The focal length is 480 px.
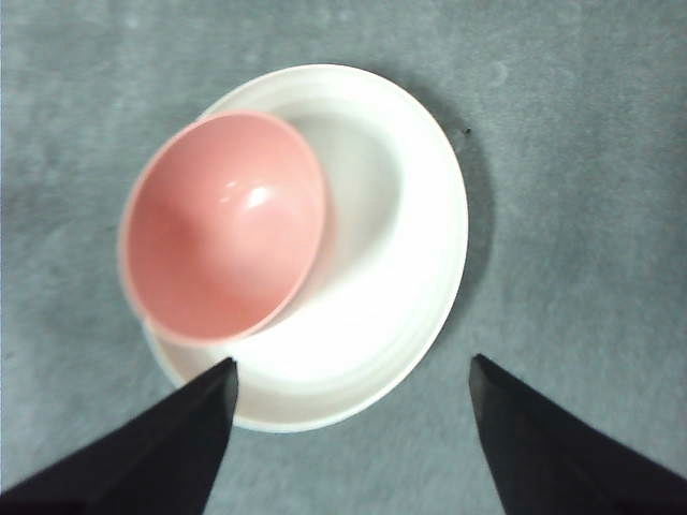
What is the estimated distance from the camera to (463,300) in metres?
0.25

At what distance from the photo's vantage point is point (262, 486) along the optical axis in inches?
10.64

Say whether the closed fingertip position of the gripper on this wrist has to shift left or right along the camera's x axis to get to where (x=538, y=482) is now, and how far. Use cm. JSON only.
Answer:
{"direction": "right", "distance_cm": 3.2}

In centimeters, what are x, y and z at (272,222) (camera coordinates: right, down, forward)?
(-4.9, -2.0, 29.5)

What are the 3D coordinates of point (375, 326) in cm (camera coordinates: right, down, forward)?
(1.2, 3.7, 25.5)

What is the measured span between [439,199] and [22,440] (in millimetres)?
331

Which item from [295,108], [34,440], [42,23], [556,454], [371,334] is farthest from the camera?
[42,23]

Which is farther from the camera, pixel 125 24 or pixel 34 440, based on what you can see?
pixel 125 24

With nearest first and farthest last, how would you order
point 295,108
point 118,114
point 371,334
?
point 371,334 < point 295,108 < point 118,114

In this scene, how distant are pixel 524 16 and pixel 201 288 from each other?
0.783 ft

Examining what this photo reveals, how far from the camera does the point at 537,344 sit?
0.23m

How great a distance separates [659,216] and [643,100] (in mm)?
60

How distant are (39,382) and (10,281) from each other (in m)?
0.09

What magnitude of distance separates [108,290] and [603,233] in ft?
1.01

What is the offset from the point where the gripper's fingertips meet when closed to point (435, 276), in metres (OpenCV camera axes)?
(0.041, -0.020, 0.119)

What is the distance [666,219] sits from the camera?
0.740ft

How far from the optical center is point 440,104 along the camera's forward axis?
0.912 feet

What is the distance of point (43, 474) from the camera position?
0.241ft

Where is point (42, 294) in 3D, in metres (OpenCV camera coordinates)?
(-0.228, 0.028, 0.359)

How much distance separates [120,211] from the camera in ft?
1.14

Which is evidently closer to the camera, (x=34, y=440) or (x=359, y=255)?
(x=359, y=255)

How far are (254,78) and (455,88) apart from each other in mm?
138

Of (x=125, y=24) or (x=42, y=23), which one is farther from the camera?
(x=42, y=23)

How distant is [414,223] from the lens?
0.26 m

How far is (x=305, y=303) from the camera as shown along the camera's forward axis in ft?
0.90

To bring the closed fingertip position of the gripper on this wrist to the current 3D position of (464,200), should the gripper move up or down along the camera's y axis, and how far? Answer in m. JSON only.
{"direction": "up", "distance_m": 0.057}

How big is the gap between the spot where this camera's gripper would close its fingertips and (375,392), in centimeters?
11.8
